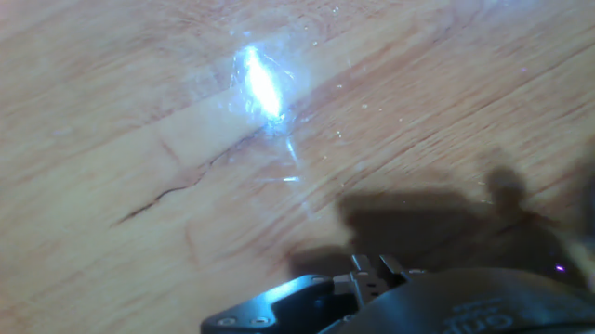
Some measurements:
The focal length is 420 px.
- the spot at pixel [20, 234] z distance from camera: 32.4 cm
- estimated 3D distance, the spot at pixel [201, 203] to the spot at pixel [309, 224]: 8.5 cm
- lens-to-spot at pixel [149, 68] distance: 31.7 cm
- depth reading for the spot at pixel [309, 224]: 32.7 cm
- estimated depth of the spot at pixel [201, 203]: 32.5 cm
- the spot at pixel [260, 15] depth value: 31.6 cm
